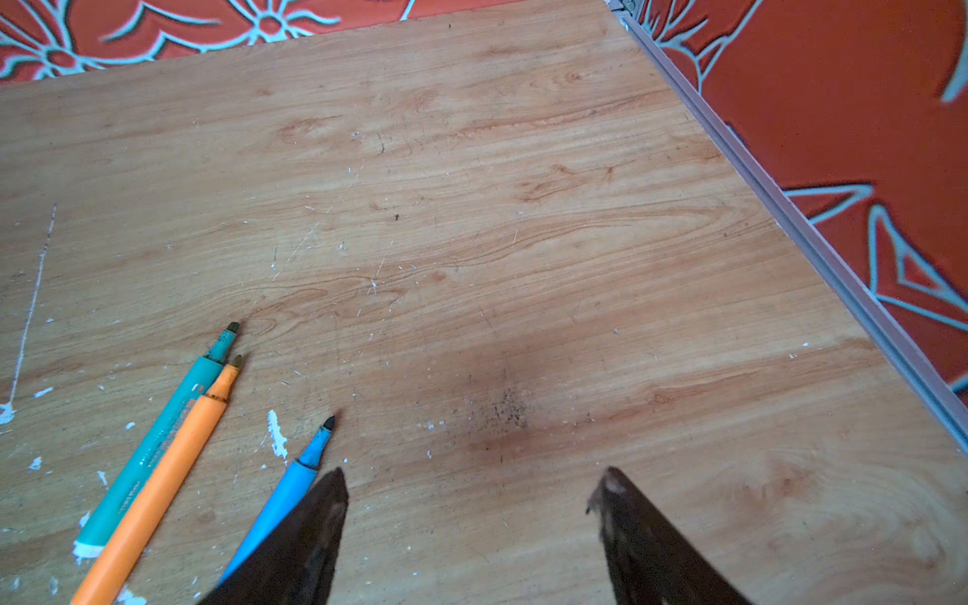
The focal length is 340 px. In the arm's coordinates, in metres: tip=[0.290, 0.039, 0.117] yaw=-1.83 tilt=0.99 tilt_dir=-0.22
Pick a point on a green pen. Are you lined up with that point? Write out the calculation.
Green pen: pixel (99, 528)
Spot straight below the gripper: (481, 492)
Gap right in the picture ≈ -0.192 m
Gap up in the picture ≈ -0.014 m
Picture right, in the arm's axes = (cos(yaw), sin(yaw)) = (cos(-1.83), sin(-1.83)) = (-0.256, -0.967)
Picture up, in the arm's axes = (-sin(yaw), cos(yaw)) = (0.967, -0.256)
Move = gap right * picture right + gap up * picture up = -0.192 * (-0.256, -0.967) + (-0.014) * (0.967, -0.256) = (0.036, 0.189) m
Goal = tip + move = (0.290, 0.039) + (0.036, 0.189) = (0.326, 0.228) m
Length of the move = sqrt(0.036^2 + 0.189^2) = 0.192 m
Lined up (within 0.02 m)? 0.192 >= 0.02, so no
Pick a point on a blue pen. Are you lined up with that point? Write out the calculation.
Blue pen: pixel (294, 486)
Spot straight below the gripper: (481, 492)
Gap right in the picture ≈ -0.097 m
Gap up in the picture ≈ 0.004 m
Picture right, in the arm's axes = (cos(yaw), sin(yaw)) = (cos(-1.83), sin(-1.83)) = (-0.256, -0.967)
Picture up, in the arm's axes = (-sin(yaw), cos(yaw)) = (0.967, -0.256)
Move = gap right * picture right + gap up * picture up = -0.097 * (-0.256, -0.967) + 0.004 * (0.967, -0.256) = (0.029, 0.093) m
Goal = tip + move = (0.290, 0.039) + (0.029, 0.093) = (0.319, 0.132) m
Length of the move = sqrt(0.029^2 + 0.093^2) = 0.097 m
Lined up (within 0.02 m)? 0.097 >= 0.02, so no
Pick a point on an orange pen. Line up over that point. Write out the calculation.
Orange pen: pixel (102, 585)
Spot straight below the gripper: (481, 492)
Gap right in the picture ≈ -0.181 m
Gap up in the picture ≈ -0.035 m
Picture right, in the arm's axes = (cos(yaw), sin(yaw)) = (cos(-1.83), sin(-1.83)) = (-0.256, -0.967)
Picture up, in the arm's axes = (-sin(yaw), cos(yaw)) = (0.967, -0.256)
Move = gap right * picture right + gap up * picture up = -0.181 * (-0.256, -0.967) + (-0.035) * (0.967, -0.256) = (0.012, 0.184) m
Goal = tip + move = (0.290, 0.039) + (0.012, 0.184) = (0.302, 0.223) m
Length of the move = sqrt(0.012^2 + 0.184^2) = 0.184 m
Lined up before the move (within 0.02 m)? 0.184 >= 0.02, so no
